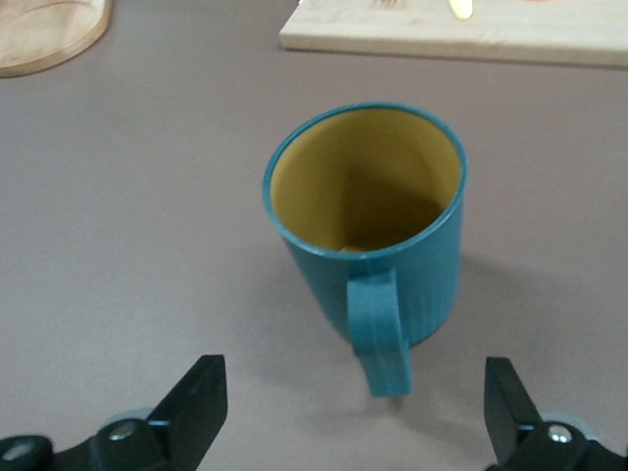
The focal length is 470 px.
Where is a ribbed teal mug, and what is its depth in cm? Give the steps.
Pixel: (363, 191)
Opposite edges: (326, 112), (444, 319)
Size in pixels = √((444 - 326)² + (319 - 112)²) = 238 px
Actual size ≈ 11.6 cm
Depth = focal length × actual size / size in pixels = 470 × 11.6 / 238 = 22.9 cm
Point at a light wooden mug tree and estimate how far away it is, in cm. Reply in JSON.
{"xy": [55, 15], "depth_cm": 51.0}
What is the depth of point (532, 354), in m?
0.23
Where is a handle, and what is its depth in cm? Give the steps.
Pixel: (382, 349)
Opposite edges: (352, 341), (401, 331)
Size in pixels = √((401 - 352)² + (341 - 331)²) = 50 px
Actual size ≈ 1.7 cm
Depth = focal length × actual size / size in pixels = 470 × 1.7 / 50 = 16.0 cm
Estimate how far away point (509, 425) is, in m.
0.12
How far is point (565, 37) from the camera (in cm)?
36.8
